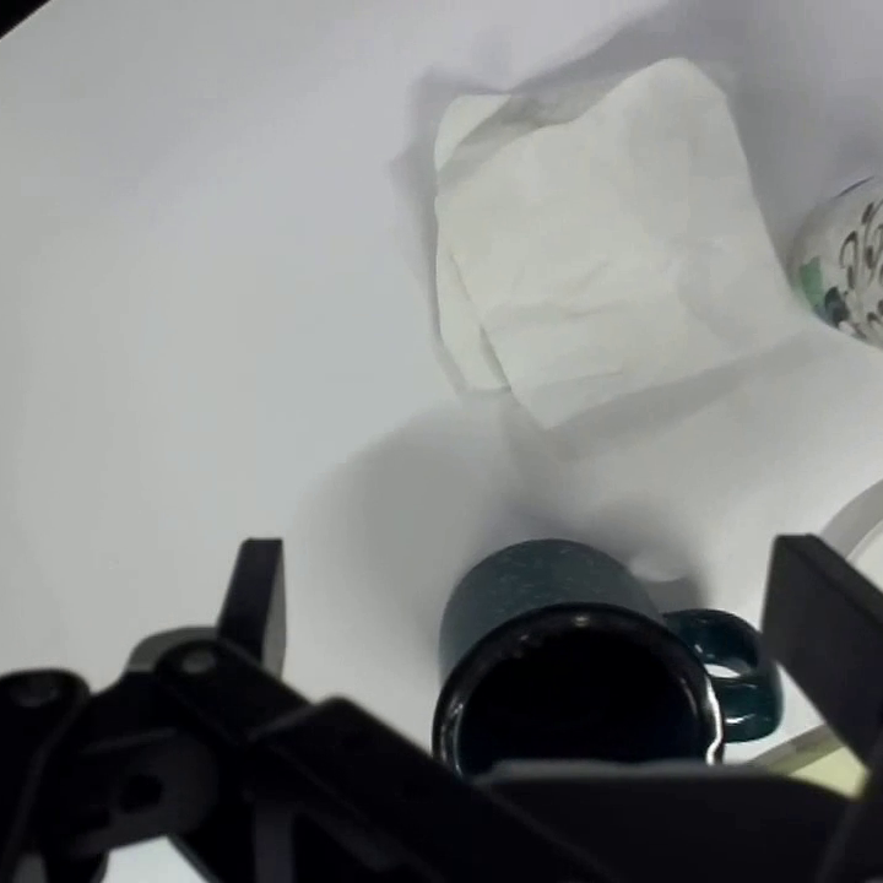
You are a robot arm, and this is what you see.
> The napkin: how wide? Report lengths in inches. Format: JSON
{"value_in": 4.9}
> What distance separates the napkin from the camera? Report lengths in inches. Format: JSON
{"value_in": 14.2}
> From the napkin seen at (612, 233), how far is the dark green mug seen at (526, 588)? Report lengths in inches. Format: JSON
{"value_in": 5.7}
